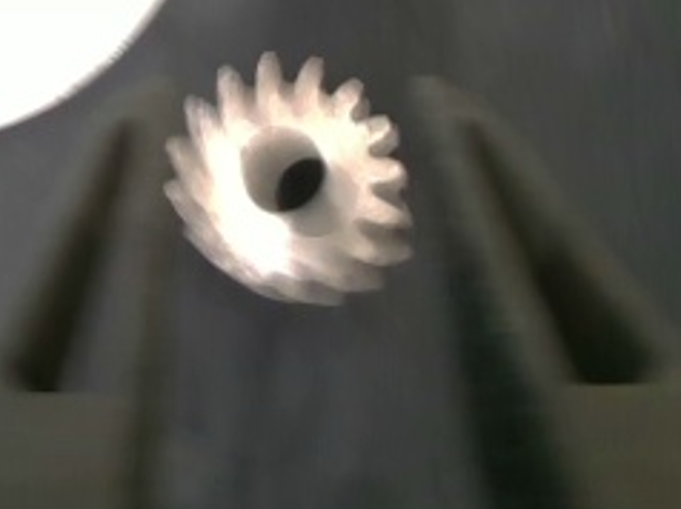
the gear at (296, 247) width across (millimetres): 31
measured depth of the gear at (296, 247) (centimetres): 13.4
